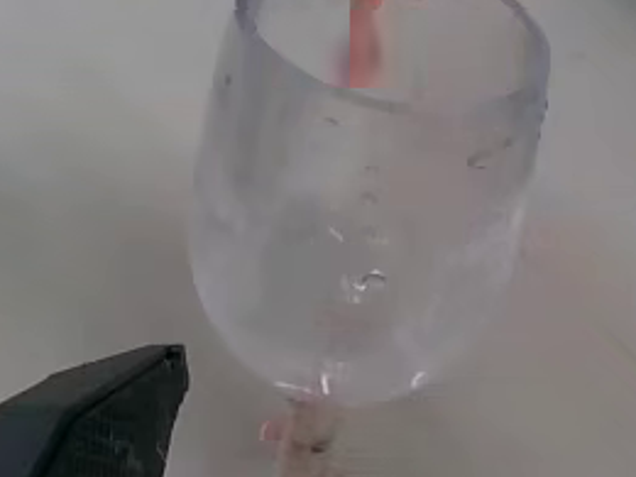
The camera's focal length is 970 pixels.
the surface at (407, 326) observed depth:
7.2 inches
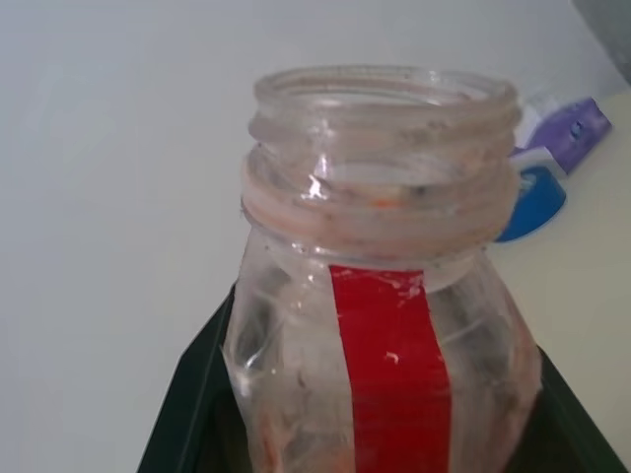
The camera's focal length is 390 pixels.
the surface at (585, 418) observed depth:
2.6 inches
